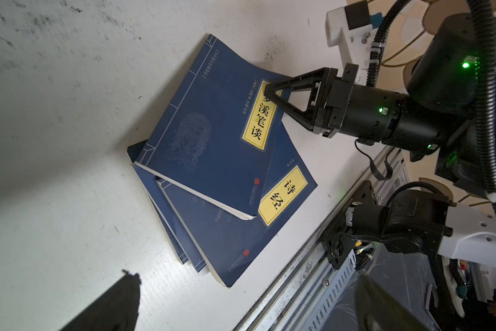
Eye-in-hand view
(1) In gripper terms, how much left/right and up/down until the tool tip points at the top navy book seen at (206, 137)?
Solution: 4.2 centimetres left and 0.7 centimetres up.
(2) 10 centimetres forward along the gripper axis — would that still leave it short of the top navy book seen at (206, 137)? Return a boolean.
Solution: True
